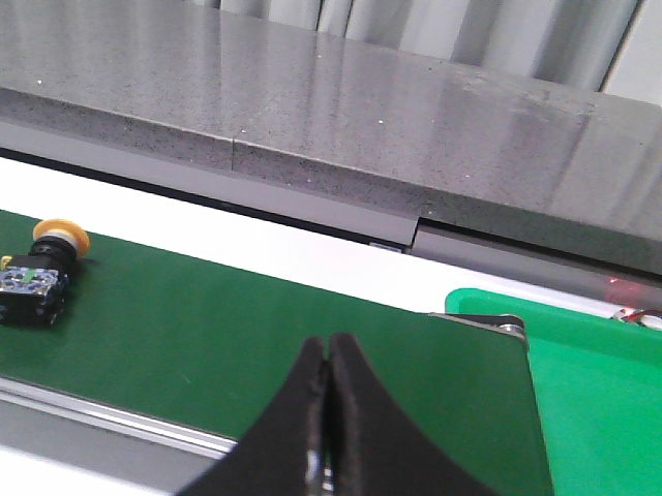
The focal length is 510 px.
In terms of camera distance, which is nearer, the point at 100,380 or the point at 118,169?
the point at 100,380

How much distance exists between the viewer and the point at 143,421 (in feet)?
0.968

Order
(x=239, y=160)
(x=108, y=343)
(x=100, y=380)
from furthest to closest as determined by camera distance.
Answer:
(x=239, y=160)
(x=108, y=343)
(x=100, y=380)

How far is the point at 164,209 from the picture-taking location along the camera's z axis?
1.955 feet

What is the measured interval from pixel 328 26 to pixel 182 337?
90.3 cm

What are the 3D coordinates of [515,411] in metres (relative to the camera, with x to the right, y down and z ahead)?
(0.125, 0.116, 0.340)

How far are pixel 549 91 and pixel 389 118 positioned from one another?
0.465 m

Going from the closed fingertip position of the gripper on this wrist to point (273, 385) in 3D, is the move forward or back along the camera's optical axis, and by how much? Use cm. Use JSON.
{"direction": "forward", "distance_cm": 21.0}

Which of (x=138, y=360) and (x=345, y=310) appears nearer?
(x=138, y=360)

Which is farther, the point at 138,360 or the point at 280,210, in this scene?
the point at 280,210

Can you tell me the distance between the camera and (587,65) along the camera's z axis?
1058 mm

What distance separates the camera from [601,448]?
411mm

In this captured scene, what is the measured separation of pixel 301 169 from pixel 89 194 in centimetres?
25.0

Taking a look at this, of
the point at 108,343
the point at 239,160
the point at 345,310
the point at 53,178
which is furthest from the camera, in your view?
the point at 53,178

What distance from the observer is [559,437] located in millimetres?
413

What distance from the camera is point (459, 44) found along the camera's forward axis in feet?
3.479

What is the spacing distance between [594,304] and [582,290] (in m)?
0.019

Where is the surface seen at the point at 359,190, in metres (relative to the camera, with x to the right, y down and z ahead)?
(0.036, -0.051, 0.567)

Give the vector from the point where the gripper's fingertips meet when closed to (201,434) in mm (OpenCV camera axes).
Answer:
(-75, 81, 176)

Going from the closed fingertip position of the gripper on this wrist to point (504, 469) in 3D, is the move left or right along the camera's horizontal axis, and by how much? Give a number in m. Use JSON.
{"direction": "right", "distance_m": 0.101}

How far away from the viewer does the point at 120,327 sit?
34.6cm

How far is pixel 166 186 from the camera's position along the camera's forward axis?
618 millimetres

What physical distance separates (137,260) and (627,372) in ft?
1.507

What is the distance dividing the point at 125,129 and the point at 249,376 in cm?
36.9

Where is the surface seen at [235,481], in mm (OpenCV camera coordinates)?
(-12, 31, 64)

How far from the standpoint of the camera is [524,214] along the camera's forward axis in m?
0.545

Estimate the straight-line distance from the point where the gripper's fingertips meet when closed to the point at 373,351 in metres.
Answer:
0.256
